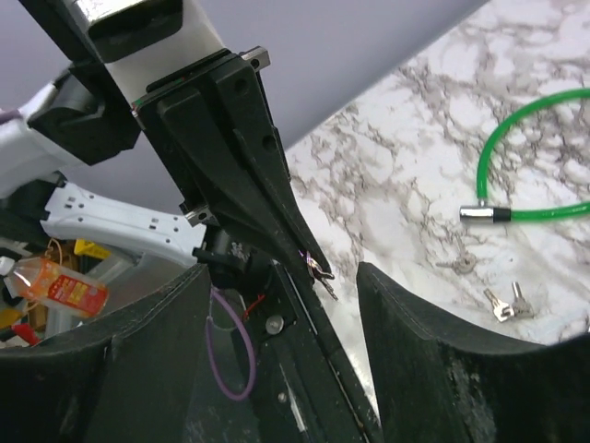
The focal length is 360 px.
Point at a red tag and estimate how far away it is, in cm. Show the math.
Position in the image: (68, 291)
Endpoints: (52, 282), (103, 305)
Size in pixels = √((103 − 52)² + (305 − 282)²) = 56 px
Real size ≈ 11.0 cm
Depth = focal length × real size ÷ size in pixels = 360 × 11.0 ÷ 56 = 70.7 cm
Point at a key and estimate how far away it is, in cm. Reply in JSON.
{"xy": [502, 311], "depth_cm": 40.3}
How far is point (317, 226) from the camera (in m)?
0.601
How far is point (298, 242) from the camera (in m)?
0.204
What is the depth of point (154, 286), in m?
0.721
